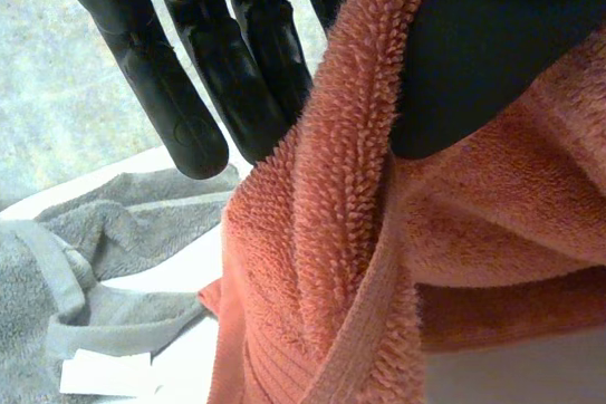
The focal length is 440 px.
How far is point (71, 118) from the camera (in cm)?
62.5
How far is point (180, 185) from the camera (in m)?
0.400
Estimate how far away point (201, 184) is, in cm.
39.5
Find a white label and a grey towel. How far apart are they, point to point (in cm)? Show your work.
White label: pixel (111, 374), depth ≈ 23.2 cm
Grey towel: pixel (59, 299), depth ≈ 30.9 cm
Difference across the image ≈ 7.5 cm
Depth difference = 30.9 - 23.2 = 7.7 cm
Distance = √(difference across the image² + depth difference²) = √(7.5² + 7.7²) = 10.7 cm
